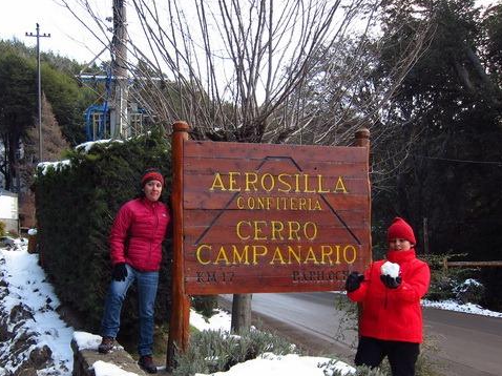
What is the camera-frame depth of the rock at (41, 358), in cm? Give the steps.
Opposite edges: (48, 347), (32, 365)
Real span across the line of sight ≈ 24.2 cm
Span in pixels = √((48 - 32)² + (365 - 347)²) = 24 px
Focal length ≈ 530 px
Depth = focal length · real span / span in pixels = 530 · 24.2 / 24 = 534.4 cm
